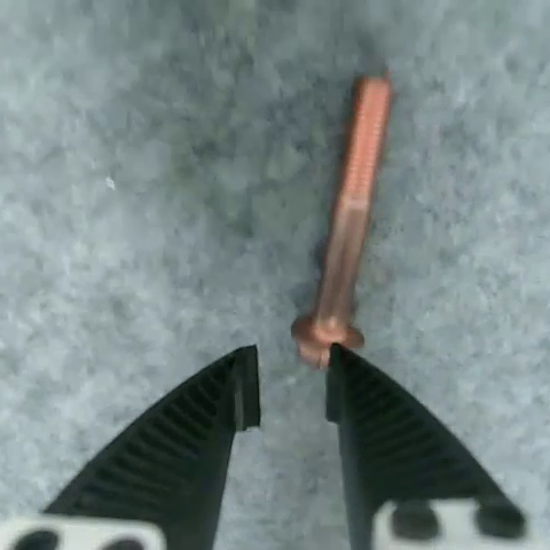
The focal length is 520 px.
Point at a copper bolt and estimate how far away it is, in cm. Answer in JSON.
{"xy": [344, 217], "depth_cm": 13.2}
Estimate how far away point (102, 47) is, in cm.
12.5
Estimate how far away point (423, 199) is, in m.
0.140
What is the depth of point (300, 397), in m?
0.164
